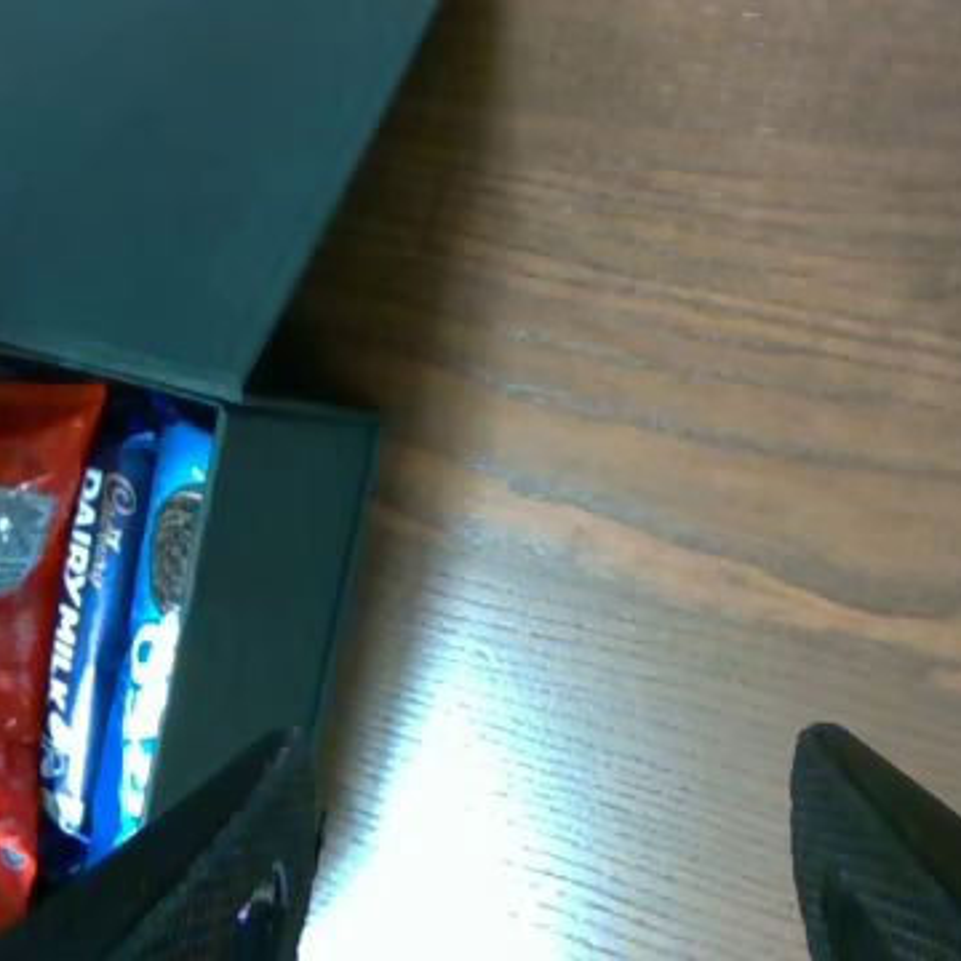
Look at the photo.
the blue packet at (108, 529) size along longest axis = 136 mm
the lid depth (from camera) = 218 mm
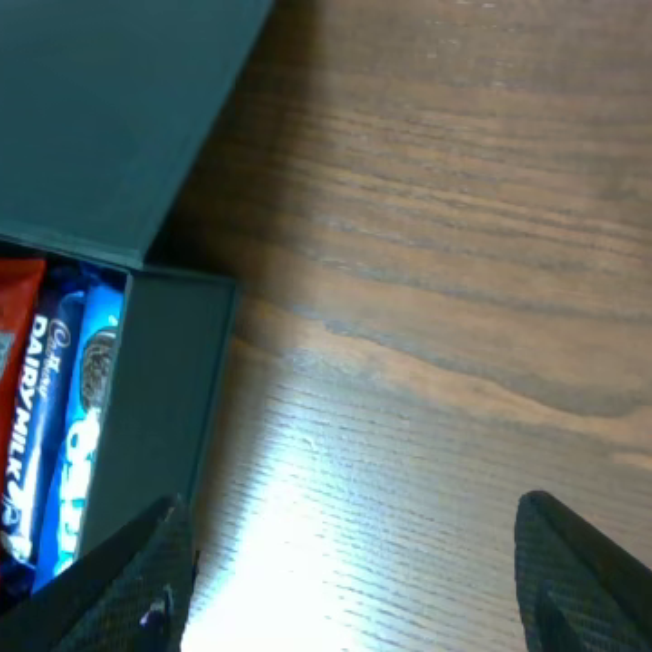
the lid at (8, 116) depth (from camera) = 216 mm
